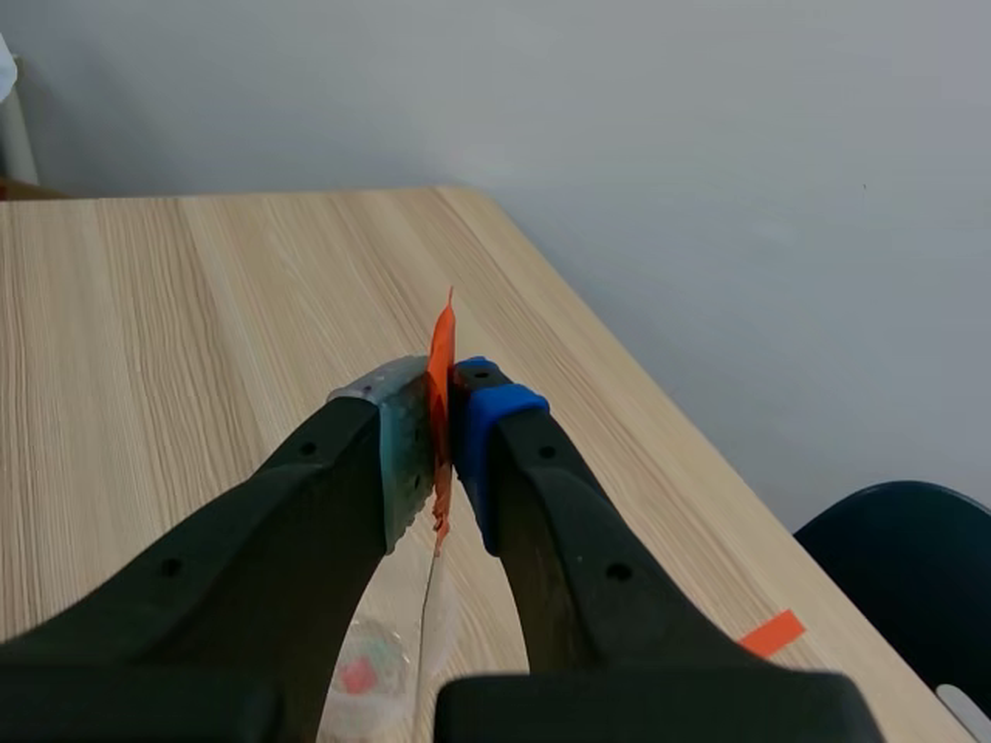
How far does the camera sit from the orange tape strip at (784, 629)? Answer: 475 millimeters
